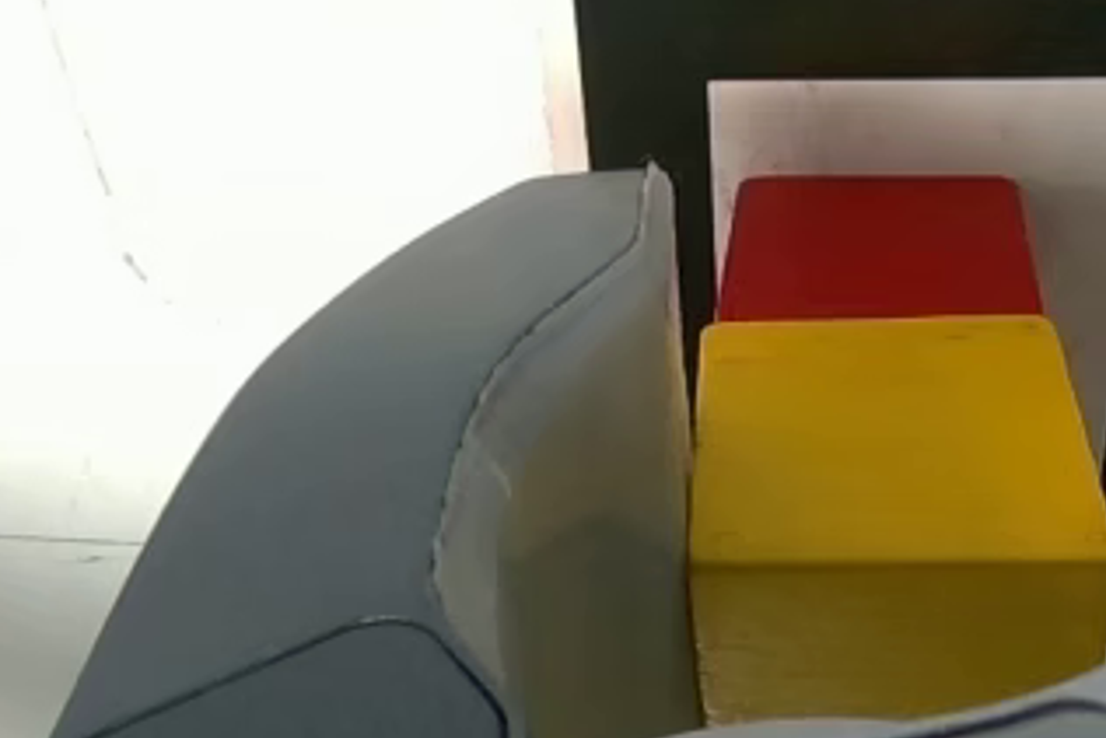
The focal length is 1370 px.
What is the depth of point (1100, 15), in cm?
18.2
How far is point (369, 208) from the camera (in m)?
0.212
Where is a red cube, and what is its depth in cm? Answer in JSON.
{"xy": [869, 239], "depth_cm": 18.1}
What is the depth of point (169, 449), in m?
0.244
